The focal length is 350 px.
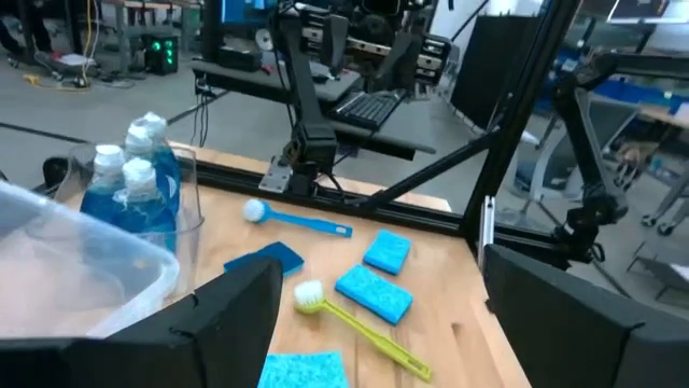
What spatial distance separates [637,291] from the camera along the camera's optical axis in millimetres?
2255

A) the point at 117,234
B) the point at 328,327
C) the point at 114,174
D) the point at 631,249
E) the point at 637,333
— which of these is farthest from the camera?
the point at 631,249

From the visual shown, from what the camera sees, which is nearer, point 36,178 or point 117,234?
point 117,234

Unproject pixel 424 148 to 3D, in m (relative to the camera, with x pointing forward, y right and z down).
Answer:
(1.031, 0.229, -0.146)

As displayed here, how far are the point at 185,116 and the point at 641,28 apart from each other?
608.9 cm

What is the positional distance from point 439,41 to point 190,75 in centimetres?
507.2

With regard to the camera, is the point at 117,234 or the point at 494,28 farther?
the point at 494,28

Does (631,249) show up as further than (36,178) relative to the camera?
Yes

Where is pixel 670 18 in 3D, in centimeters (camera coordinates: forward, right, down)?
(455.7, 424.6, -234.9)

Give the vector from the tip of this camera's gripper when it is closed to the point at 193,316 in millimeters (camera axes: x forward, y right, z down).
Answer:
(-44, -39, 3)

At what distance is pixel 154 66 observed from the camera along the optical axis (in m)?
4.443

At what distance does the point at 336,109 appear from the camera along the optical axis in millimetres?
1066

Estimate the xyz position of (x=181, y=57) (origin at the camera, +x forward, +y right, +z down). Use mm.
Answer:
(5066, -2430, -2047)

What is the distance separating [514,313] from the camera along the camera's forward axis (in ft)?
0.293

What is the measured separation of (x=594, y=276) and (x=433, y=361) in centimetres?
246.3

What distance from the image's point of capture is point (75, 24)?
370.6cm

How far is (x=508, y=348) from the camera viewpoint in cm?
47.8

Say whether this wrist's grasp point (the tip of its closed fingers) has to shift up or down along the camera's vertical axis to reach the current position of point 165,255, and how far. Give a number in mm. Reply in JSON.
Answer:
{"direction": "down", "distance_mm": 29}

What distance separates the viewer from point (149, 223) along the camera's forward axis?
394 millimetres

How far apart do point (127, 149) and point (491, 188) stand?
0.609m

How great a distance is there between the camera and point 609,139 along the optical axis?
2.084 m

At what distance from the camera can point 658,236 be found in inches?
121.73

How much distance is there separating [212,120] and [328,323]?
331.3 cm

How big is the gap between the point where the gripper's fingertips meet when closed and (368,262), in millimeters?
473

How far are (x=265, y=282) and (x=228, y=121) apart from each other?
3619 mm

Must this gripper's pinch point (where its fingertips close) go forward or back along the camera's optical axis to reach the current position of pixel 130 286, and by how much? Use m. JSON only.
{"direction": "forward", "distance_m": 0.207}

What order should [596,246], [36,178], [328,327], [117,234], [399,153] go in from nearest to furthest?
[117,234], [328,327], [596,246], [399,153], [36,178]
